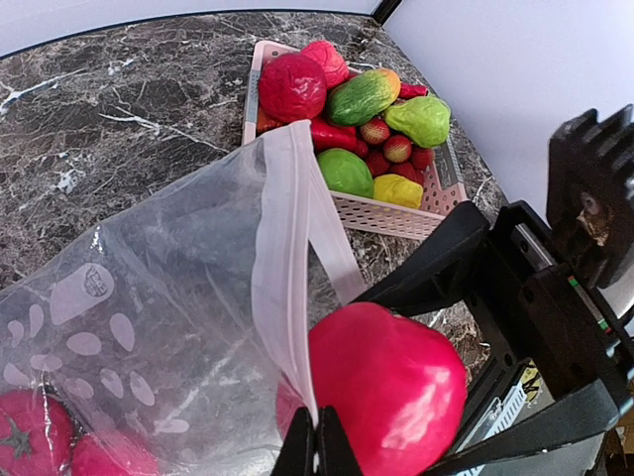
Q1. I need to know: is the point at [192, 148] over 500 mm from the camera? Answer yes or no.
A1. No

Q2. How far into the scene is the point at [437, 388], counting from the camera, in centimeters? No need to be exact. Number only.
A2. 10

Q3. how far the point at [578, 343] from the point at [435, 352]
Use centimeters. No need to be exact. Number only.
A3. 6

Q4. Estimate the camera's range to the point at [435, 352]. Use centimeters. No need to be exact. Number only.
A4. 10

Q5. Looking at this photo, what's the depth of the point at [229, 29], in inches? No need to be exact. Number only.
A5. 18

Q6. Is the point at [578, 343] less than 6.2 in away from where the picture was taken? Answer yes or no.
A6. Yes

